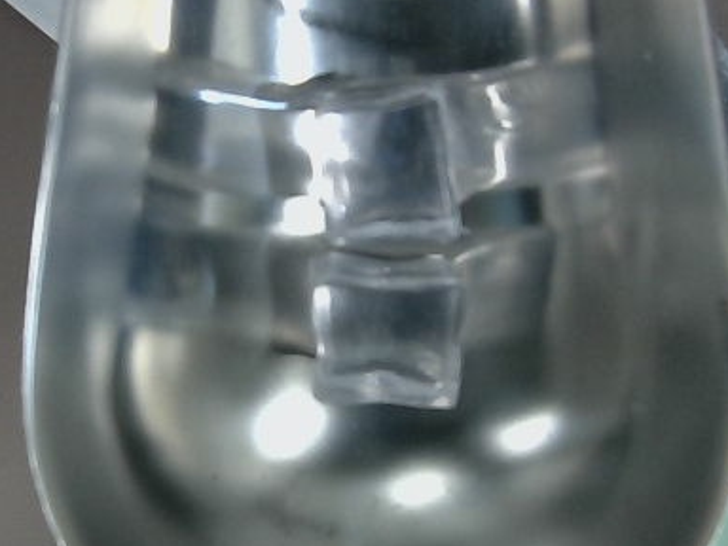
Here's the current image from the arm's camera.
Q1. Which is further into the scene, the spot at <46, 378> or the spot at <31, 512>? Use a full sentence.
A1. In this photo, of the spot at <46, 378> and the spot at <31, 512>, the more distant one is the spot at <31, 512>.

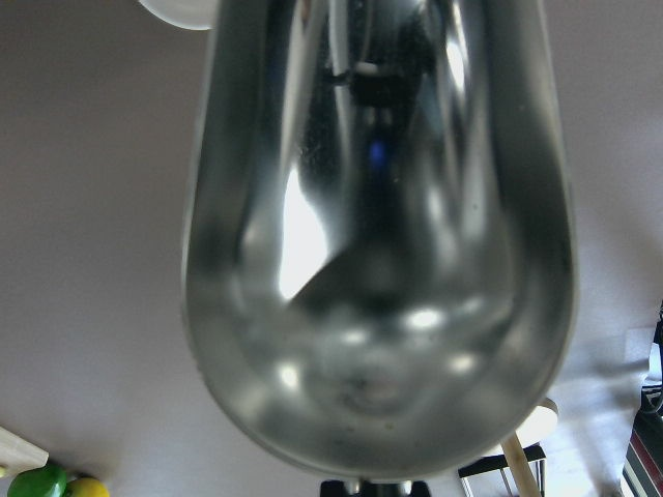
Q2. Which is further into the scene, the spot at <108, 315> or the spot at <113, 414>? Use a full sentence.
A2. In this photo, of the spot at <108, 315> and the spot at <113, 414>, the more distant one is the spot at <113, 414>.

